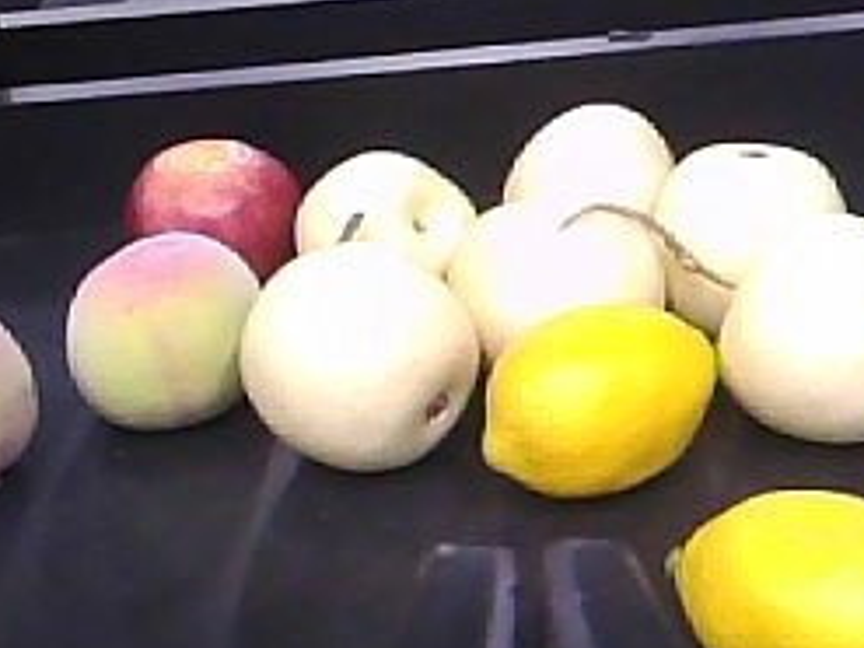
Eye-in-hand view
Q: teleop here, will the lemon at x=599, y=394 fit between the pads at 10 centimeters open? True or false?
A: true
